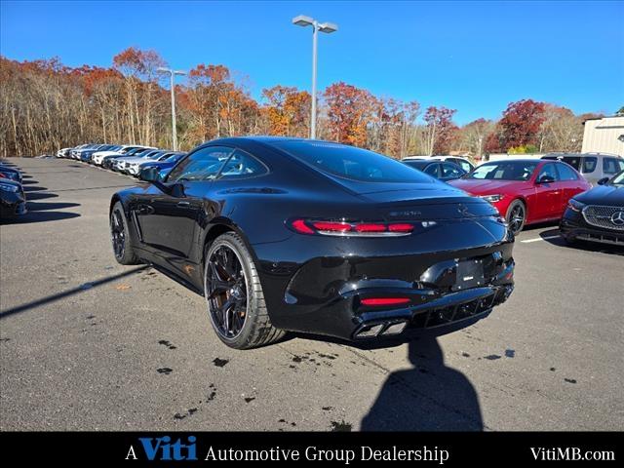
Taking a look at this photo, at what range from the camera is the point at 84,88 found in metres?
60.1

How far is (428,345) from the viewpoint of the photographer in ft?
10.2

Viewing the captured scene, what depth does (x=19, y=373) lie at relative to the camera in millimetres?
2619

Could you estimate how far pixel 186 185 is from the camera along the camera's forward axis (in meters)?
3.69

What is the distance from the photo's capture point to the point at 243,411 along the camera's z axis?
2.29 m

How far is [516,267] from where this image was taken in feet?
18.2

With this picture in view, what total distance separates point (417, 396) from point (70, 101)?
6929cm

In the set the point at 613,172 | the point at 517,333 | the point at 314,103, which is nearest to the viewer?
the point at 517,333

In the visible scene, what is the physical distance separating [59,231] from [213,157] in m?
5.17

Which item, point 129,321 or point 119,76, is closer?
point 129,321

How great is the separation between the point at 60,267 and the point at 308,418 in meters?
4.18

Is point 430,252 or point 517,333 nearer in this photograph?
point 430,252

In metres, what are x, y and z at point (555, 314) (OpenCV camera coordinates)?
(2.21, 0.73, 3.87)

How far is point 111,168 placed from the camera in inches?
1115

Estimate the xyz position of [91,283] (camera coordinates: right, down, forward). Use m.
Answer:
(-2.34, 0.52, 4.50)

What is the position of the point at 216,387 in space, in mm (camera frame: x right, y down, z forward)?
(-562, 908, 2518)

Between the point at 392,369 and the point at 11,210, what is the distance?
8.25m

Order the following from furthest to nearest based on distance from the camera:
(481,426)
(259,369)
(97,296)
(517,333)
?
(97,296), (517,333), (259,369), (481,426)

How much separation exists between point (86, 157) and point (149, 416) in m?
40.6

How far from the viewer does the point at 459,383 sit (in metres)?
2.61

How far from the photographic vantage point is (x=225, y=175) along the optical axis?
3355 mm

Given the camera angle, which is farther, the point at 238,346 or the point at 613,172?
the point at 613,172

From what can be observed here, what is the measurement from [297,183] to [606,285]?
13.4 ft
